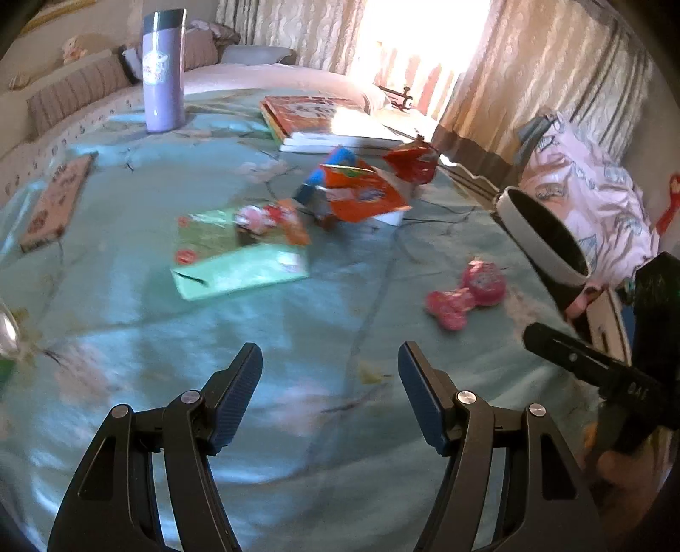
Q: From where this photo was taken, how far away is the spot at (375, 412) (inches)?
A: 4.9 inches.
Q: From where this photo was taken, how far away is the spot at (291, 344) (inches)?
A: 5.6 inches.
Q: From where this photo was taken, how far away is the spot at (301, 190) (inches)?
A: 8.2 inches.
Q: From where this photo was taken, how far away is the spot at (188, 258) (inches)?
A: 5.1 inches.
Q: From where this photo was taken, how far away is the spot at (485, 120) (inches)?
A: 51.5 inches.
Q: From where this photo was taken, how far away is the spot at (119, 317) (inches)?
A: 4.9 inches.
